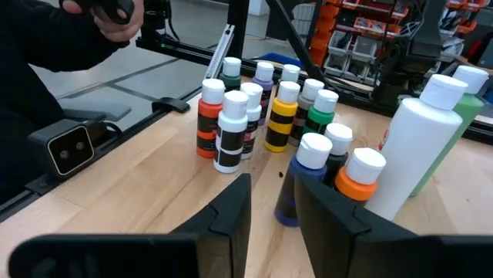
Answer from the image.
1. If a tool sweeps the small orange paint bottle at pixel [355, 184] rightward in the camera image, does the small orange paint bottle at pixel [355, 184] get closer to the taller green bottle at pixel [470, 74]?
Yes.
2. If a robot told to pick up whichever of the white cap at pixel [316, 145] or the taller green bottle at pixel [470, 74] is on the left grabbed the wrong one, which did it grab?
The taller green bottle.
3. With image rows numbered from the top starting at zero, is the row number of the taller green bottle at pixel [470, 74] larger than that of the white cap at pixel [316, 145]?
No.
